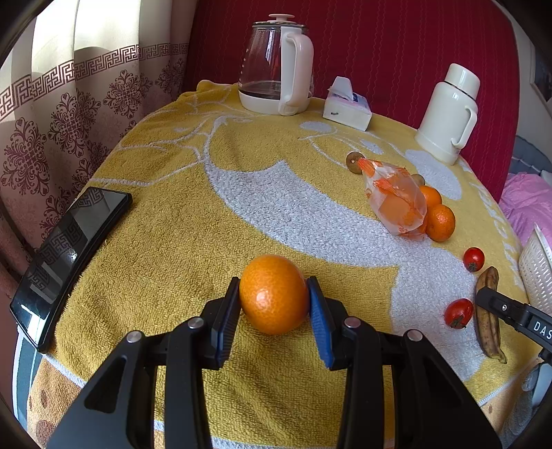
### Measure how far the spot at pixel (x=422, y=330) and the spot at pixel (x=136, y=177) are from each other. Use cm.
30.6

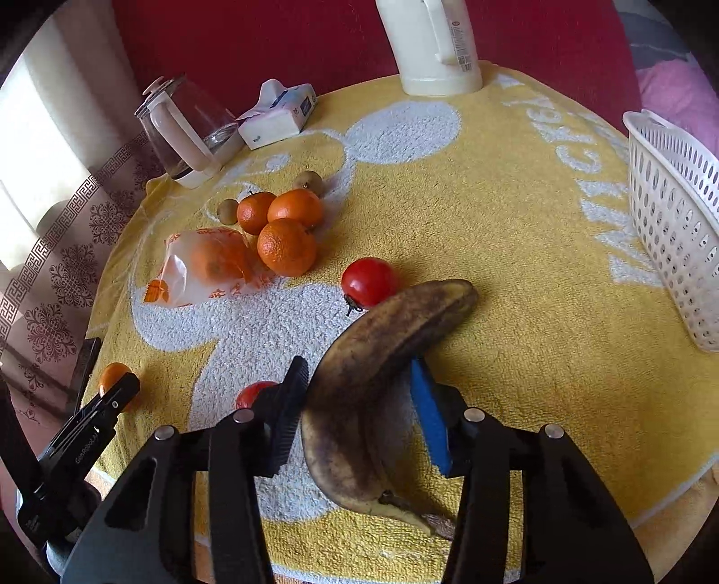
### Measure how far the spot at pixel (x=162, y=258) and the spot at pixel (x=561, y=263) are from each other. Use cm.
39.4

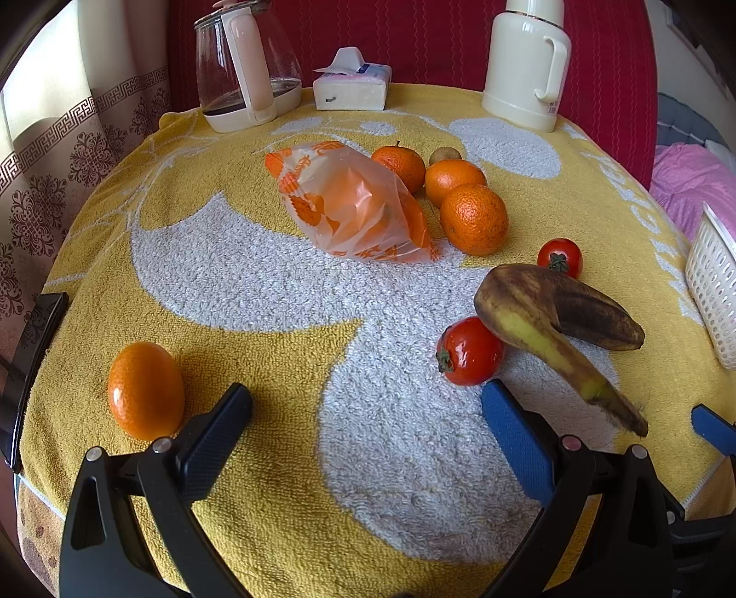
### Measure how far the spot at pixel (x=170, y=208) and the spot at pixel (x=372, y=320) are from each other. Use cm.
20.5

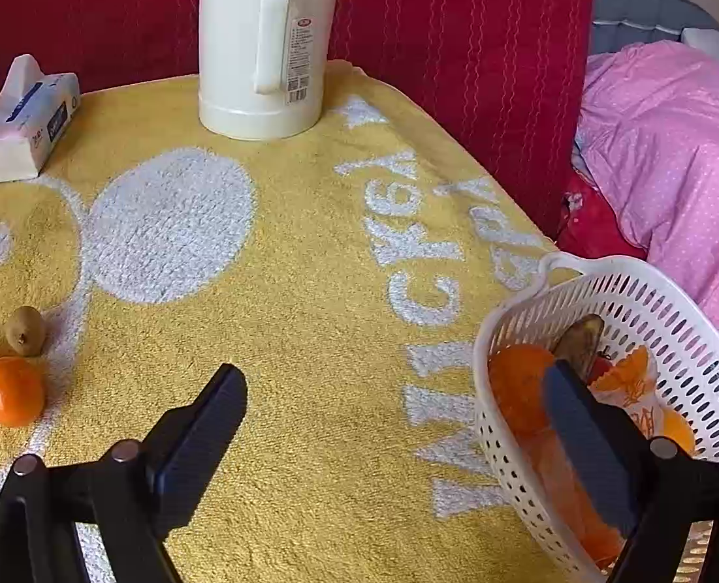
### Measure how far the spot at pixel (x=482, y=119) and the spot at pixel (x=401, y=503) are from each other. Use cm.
86.4

